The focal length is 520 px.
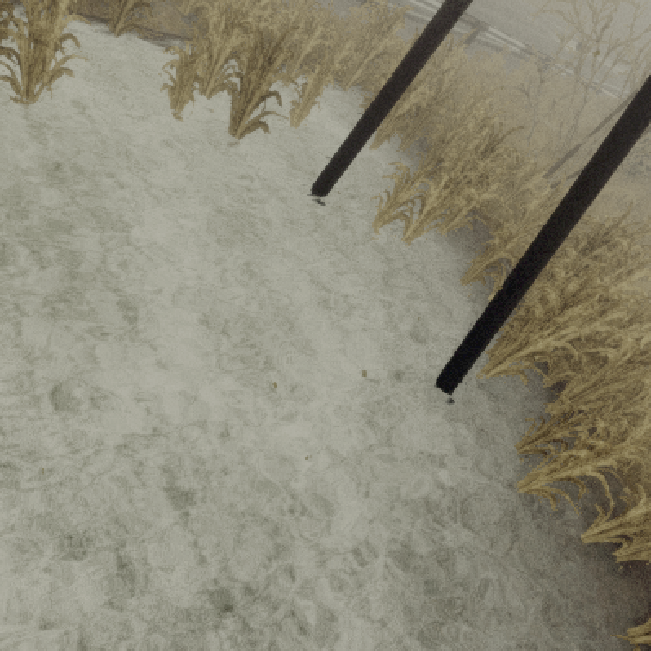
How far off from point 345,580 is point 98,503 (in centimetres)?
246

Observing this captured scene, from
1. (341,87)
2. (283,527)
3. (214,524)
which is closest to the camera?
(214,524)

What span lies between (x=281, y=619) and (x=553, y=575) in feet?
12.0

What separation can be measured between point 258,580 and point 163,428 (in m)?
1.68

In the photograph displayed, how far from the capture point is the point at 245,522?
4.80 metres

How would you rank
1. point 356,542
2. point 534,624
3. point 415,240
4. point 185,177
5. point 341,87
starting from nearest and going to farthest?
point 356,542
point 534,624
point 185,177
point 415,240
point 341,87

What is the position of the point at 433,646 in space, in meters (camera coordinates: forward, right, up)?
(5.02, 1.01, -3.11)

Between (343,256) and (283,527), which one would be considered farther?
(343,256)

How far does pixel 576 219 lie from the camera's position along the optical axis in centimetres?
607

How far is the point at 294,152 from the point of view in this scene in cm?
948

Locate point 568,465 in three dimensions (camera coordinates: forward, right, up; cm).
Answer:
(629, 270, -162)

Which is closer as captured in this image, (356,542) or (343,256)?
(356,542)

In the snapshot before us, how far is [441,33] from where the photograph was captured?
275 inches

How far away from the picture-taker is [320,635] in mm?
4512

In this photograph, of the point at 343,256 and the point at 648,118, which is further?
the point at 343,256

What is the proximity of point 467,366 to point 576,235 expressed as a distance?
422cm

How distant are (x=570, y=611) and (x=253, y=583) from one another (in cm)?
391

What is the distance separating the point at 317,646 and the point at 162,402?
2678mm

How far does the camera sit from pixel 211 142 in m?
8.39

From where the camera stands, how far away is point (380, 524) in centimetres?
559

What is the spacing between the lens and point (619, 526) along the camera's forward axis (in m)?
6.68

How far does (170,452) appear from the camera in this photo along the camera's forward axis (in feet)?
15.8

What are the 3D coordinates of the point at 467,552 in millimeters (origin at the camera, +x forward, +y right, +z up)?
(5955, 1548, -2551)
